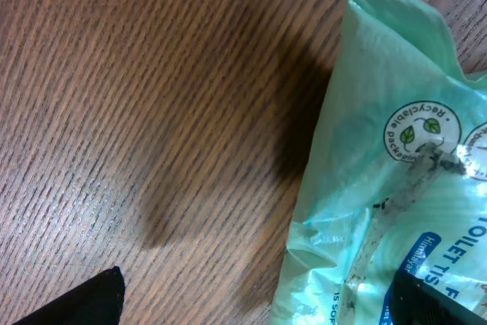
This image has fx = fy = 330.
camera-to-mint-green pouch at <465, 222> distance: 8.5 cm
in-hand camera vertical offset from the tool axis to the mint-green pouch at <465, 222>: 2.2 cm up
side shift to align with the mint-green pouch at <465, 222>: 5.5 cm right
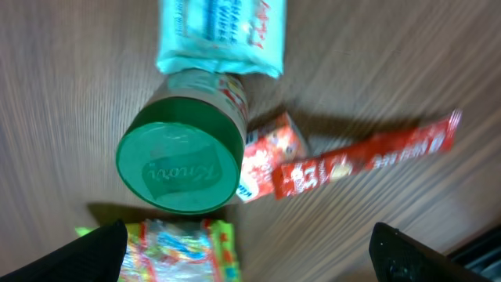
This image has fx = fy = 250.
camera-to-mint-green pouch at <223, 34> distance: 14.0 cm
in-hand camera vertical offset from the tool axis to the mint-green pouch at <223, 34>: 6.6 cm up
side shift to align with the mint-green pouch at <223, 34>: 1.4 cm left
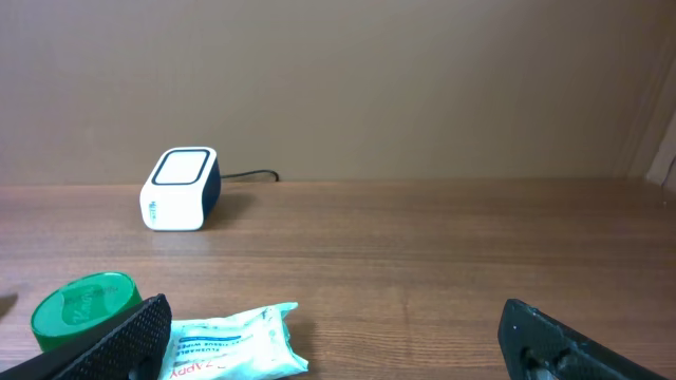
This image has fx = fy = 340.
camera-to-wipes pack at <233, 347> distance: 27.2 cm
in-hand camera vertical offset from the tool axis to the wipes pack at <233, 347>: 15.8 cm down
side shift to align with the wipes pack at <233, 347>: 8.1 cm left
